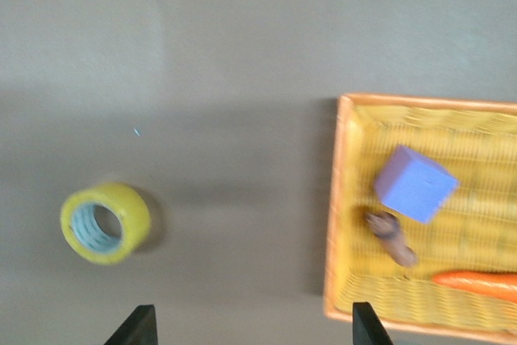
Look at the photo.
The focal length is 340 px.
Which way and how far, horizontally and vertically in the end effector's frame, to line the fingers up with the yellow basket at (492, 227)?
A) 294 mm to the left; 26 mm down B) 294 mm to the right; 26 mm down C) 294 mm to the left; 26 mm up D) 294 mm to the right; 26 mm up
B) 294 mm to the right; 26 mm down

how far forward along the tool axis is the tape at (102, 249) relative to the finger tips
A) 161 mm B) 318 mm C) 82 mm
B) 318 mm

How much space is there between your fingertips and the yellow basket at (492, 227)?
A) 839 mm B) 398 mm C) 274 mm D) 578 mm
B) 398 mm

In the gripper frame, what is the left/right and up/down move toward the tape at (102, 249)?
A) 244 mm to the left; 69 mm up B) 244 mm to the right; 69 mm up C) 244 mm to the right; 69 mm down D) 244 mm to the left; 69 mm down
D) 244 mm to the left; 69 mm down

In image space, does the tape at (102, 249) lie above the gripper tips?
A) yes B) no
A) yes

